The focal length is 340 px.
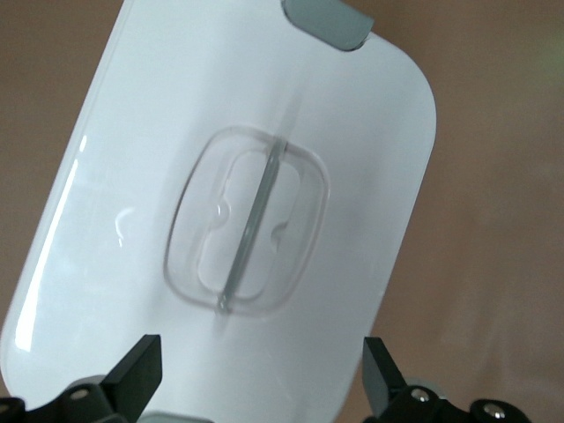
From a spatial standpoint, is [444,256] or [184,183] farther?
[444,256]

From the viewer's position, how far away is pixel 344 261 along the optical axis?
0.26m

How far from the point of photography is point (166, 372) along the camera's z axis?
0.741ft

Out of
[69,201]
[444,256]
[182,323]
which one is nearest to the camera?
[69,201]

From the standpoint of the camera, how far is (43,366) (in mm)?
205

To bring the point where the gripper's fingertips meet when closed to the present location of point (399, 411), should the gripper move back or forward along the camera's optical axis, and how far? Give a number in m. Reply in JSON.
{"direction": "back", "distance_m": 0.067}

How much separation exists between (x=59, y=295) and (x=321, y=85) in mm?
221

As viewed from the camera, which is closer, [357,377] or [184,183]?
[184,183]

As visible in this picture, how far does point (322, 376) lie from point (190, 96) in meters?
0.22

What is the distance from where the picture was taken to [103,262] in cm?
21.0

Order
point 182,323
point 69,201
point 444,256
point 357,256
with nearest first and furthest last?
point 69,201 → point 182,323 → point 357,256 → point 444,256

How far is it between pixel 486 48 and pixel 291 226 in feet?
1.31

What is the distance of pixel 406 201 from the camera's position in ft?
0.90

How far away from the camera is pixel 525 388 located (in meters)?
0.49

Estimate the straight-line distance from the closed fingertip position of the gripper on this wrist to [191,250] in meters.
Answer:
0.09

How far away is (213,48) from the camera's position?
0.734ft

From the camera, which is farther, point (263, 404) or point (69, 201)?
point (263, 404)

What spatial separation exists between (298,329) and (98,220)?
0.502ft

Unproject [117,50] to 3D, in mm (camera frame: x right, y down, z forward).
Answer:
(-101, -99, 204)

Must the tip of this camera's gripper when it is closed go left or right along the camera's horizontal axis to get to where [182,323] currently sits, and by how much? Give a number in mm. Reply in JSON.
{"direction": "left", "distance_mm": 57}

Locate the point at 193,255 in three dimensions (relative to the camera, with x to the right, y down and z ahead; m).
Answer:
(-0.060, 0.026, 0.226)

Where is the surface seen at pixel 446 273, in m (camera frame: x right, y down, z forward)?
(0.214, 0.077, 0.451)

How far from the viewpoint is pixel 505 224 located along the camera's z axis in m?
0.47

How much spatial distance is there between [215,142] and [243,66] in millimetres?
55

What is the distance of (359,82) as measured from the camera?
0.26 meters

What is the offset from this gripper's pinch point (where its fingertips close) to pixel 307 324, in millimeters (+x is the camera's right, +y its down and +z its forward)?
(27, 18, 87)

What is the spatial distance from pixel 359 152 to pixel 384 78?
60 mm
